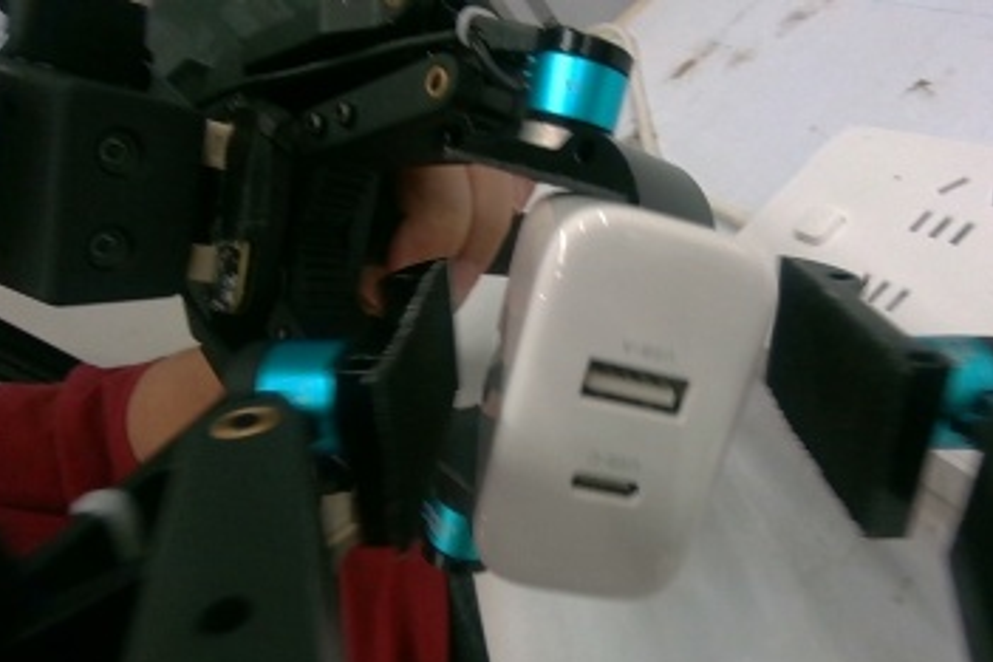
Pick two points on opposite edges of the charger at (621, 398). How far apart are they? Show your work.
True size ~ 6.1 cm
Edges: (583, 591), (657, 216)
Size in the image = sqrt((657 - 583)**2 + (591 - 216)**2) = 382 px
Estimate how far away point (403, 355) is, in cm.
8.5
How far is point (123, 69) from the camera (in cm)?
13.1
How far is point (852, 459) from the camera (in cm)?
8.7
